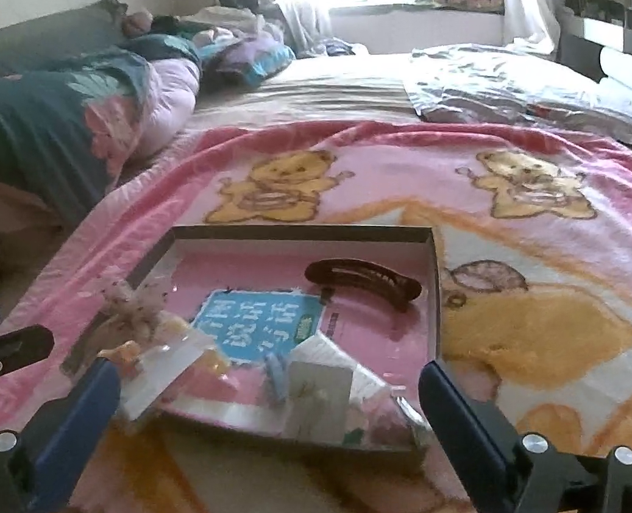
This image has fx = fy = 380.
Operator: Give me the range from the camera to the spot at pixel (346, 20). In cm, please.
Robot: 232.4
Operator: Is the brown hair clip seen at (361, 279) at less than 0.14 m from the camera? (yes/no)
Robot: no
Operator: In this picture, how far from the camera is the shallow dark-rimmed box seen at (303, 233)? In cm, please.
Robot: 39.5
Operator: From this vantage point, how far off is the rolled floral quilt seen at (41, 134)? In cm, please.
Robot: 41.7
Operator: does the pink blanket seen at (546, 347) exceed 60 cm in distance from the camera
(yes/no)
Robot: no
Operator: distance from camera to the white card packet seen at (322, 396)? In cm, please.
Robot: 22.1
